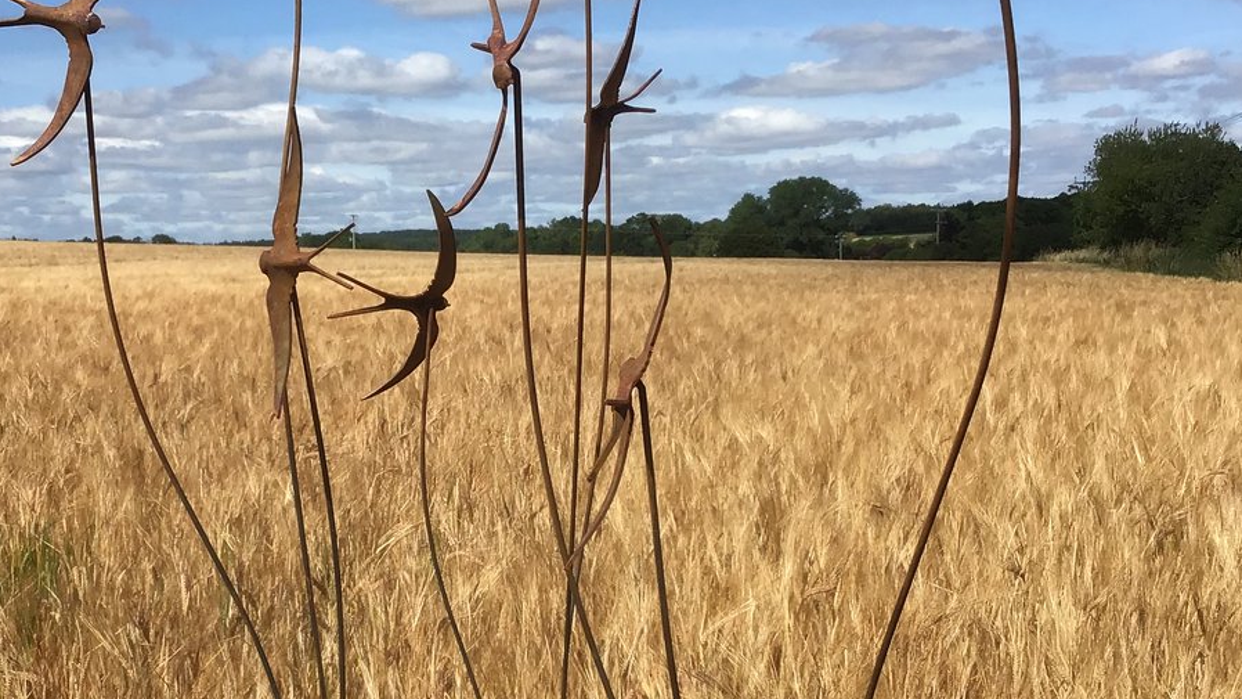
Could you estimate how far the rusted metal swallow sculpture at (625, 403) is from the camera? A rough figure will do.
1.4 m
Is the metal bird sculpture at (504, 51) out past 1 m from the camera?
yep
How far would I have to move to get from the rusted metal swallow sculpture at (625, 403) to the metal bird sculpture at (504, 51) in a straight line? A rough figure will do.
0.5 m
